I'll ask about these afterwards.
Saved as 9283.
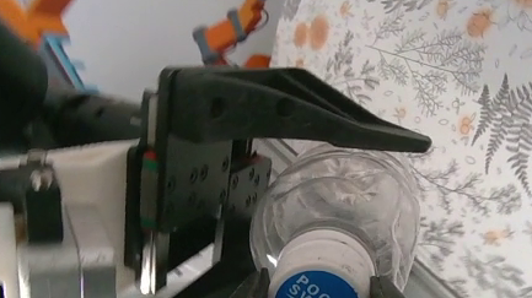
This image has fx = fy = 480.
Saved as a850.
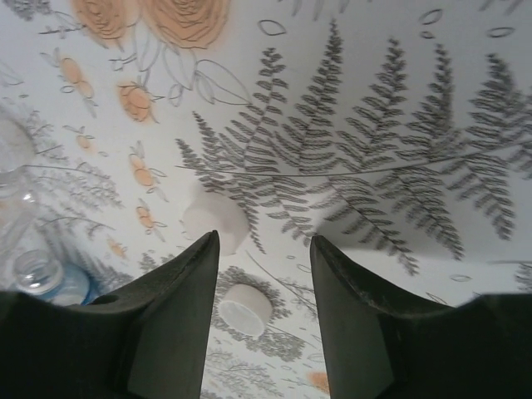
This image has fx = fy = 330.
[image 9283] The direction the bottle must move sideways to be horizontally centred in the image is left.
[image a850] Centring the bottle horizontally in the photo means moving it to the right.
